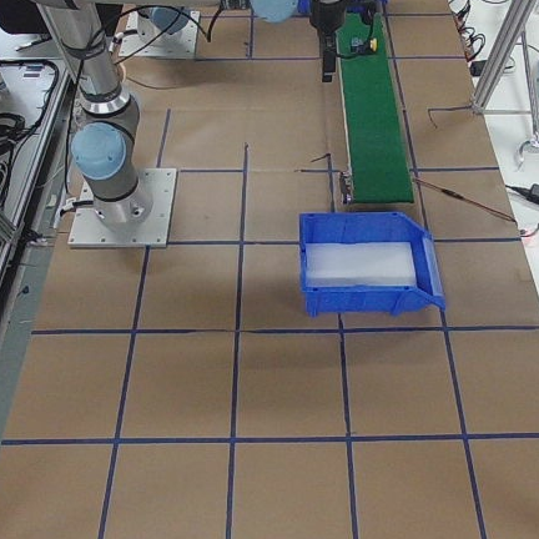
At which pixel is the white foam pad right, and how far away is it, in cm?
(367, 262), 111.3 cm
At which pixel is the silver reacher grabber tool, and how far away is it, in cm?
(538, 142), 143.3 cm
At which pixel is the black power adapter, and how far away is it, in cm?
(538, 195), 132.4 cm
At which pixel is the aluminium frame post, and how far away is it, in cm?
(523, 0), 110.6 cm
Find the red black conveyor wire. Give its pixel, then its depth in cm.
(452, 194), 125.4 cm
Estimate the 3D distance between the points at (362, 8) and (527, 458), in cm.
94.6
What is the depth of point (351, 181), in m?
1.18
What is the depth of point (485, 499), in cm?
88.7
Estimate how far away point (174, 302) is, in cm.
110.2
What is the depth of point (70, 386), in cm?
100.3
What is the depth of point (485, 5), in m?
1.80
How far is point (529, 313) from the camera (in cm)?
107.6
